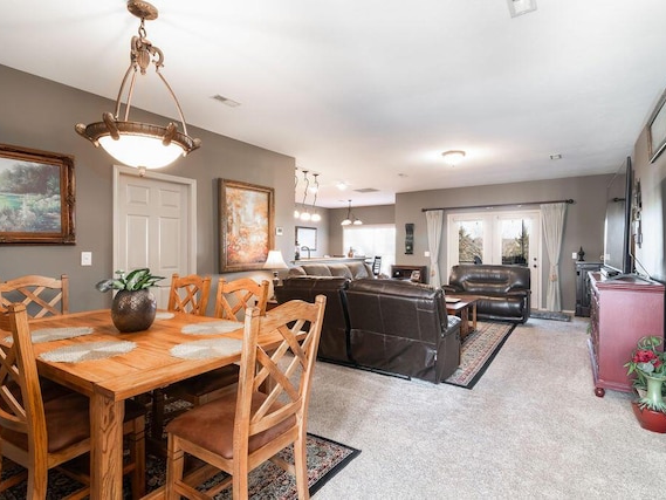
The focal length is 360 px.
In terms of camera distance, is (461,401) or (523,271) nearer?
(461,401)

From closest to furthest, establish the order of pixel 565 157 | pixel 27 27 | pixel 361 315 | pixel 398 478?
pixel 398 478, pixel 27 27, pixel 361 315, pixel 565 157

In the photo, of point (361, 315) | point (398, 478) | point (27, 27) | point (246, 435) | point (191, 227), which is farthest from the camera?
point (191, 227)

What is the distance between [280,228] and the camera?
5328 mm

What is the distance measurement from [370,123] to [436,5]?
1.91 meters

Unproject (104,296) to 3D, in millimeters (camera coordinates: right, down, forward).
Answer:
(-2121, 437, 3453)

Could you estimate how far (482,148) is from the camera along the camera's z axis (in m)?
4.79

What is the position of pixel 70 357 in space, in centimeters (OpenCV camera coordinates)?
(-111, 46, 157)

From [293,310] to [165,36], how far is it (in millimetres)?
2123

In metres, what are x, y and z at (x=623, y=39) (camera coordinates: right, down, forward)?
(1.88, -1.36, 2.31)

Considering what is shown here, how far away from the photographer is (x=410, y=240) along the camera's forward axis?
8.41m

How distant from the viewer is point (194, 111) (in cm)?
369

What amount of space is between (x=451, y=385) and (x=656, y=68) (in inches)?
115

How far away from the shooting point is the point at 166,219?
4056 mm

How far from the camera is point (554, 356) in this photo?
3897 mm

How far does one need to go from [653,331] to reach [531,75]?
2128mm

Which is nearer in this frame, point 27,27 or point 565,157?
point 27,27

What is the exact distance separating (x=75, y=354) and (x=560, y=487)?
2.36 meters

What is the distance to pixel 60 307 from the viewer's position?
323cm

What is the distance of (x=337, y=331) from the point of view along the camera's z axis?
3.57m

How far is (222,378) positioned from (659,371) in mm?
2768

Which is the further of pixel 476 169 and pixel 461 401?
pixel 476 169

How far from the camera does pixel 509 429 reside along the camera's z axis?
2.34 m
